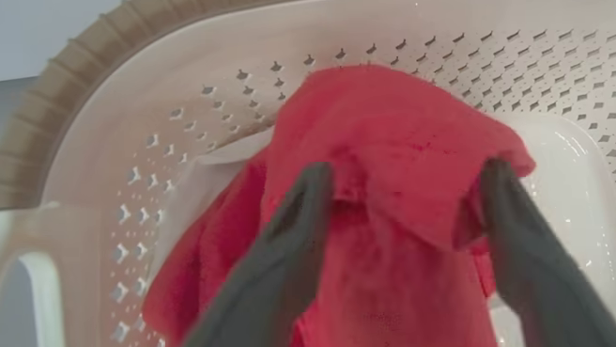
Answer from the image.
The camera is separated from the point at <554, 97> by 229 mm.
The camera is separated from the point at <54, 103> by 152 mm.
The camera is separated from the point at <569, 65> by 192 mm.
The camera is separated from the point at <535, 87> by 220 mm.
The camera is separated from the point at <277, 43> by 157 mm.
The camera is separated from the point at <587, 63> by 187 mm.
